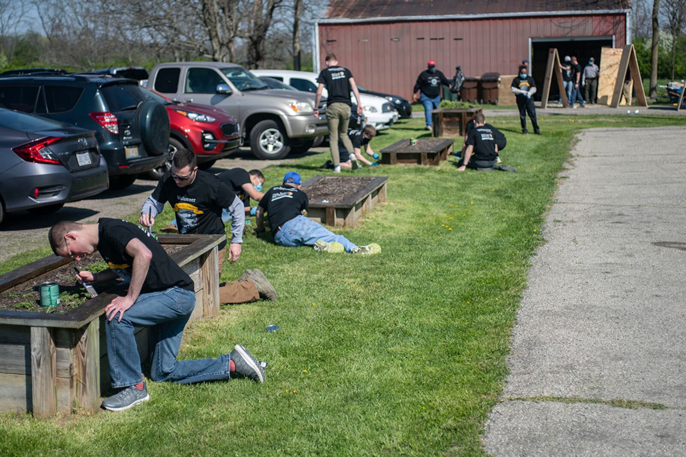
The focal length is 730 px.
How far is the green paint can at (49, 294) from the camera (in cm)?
455.5
